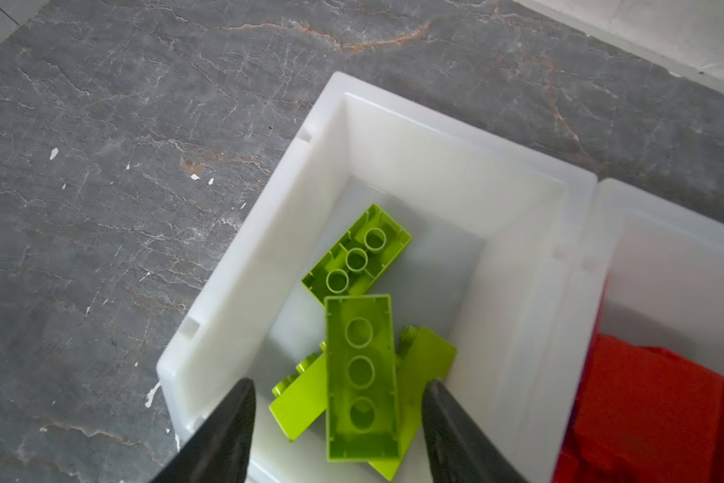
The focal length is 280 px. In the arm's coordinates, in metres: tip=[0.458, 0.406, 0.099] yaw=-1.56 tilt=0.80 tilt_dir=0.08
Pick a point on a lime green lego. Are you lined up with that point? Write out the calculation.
Lime green lego: pixel (361, 376)
Spot straight below the gripper: (344, 374)
Gap right in the picture ≈ 0.007 m
Gap up in the picture ≈ 0.000 m
Picture right, in the arm's axes = (cos(yaw), sin(yaw)) = (cos(-1.56), sin(-1.56)) = (0.011, -1.000)
Picture up, in the arm's axes = (-sin(yaw), cos(yaw)) = (1.000, 0.011)
Move = gap right × picture right + gap up × picture up = 0.007 × (0.011, -1.000) + 0.000 × (1.000, 0.011) = (0.000, -0.007) m
Target = tip + move = (0.458, 0.406) + (0.000, -0.007) = (0.458, 0.399) m
Length of the move = √(0.000² + (-0.007)²) = 0.007 m
Lined up (within 0.02 m)? 0.007 < 0.02, so yes
